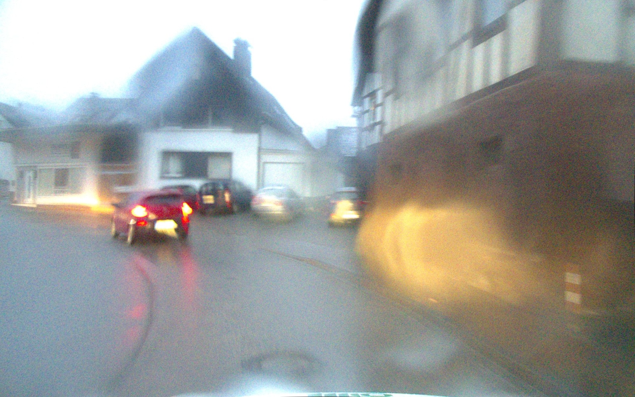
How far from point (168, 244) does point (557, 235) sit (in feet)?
35.2

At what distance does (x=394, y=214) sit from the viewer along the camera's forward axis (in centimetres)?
1206

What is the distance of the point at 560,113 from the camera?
252 inches

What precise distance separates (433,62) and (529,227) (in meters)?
4.57

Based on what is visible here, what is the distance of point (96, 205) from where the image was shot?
102 feet

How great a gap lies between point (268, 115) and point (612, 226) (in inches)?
923

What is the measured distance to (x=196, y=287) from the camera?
8.66m

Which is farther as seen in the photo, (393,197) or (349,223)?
(349,223)

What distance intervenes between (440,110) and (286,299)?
434 cm

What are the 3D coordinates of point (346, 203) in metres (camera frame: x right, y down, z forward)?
(0.92, 0.32, 20.70)

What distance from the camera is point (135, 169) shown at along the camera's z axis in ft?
98.1

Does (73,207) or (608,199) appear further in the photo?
(73,207)

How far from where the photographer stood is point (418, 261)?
34.2 ft

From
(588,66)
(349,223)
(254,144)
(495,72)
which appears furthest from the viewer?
(254,144)

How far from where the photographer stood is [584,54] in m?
6.56

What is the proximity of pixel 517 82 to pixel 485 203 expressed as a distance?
5.87 feet

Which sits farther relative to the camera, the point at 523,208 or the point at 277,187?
the point at 277,187

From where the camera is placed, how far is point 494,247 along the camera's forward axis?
7756 millimetres

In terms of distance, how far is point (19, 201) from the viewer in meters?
35.4

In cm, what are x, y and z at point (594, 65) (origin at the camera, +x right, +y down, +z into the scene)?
(297, -135, 584)

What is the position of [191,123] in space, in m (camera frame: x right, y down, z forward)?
(-7.22, -3.78, 29.36)

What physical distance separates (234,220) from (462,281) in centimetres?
1698

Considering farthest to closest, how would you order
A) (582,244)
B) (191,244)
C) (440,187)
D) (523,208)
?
(191,244), (440,187), (523,208), (582,244)
